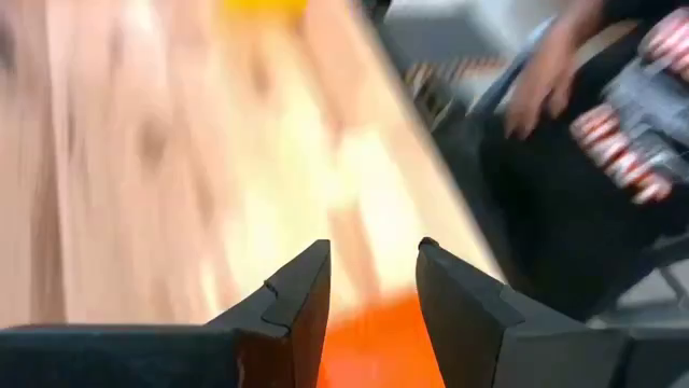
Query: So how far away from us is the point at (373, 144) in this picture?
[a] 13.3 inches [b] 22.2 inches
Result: a
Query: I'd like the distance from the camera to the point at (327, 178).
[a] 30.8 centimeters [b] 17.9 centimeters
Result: a
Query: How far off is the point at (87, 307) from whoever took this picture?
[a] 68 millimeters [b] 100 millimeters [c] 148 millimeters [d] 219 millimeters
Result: d
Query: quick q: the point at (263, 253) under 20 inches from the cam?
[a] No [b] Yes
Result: b
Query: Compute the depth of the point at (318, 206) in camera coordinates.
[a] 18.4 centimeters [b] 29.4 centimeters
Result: b
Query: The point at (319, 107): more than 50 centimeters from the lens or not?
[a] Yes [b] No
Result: b
